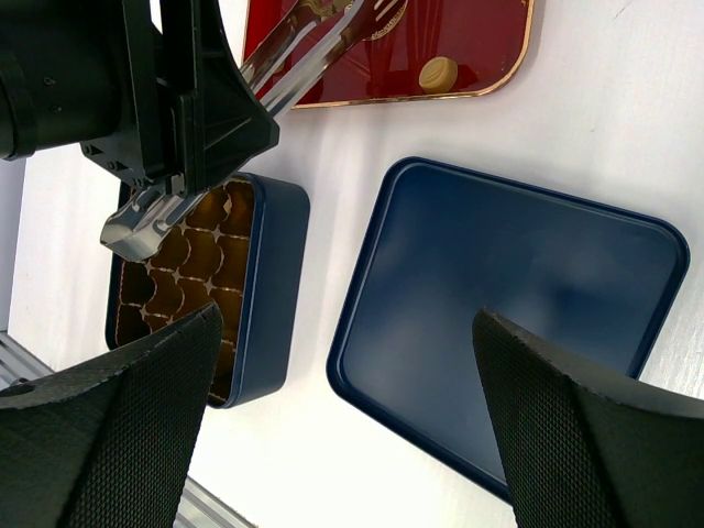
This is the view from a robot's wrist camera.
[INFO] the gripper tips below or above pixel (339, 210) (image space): below
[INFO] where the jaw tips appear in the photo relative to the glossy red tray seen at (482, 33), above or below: below
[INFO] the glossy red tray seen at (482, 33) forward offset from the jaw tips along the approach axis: 21.3 cm
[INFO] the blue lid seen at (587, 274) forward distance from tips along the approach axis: 7.2 cm
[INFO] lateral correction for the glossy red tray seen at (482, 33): 8.6 cm to the right
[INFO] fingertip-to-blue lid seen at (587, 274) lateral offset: 13.8 cm to the right
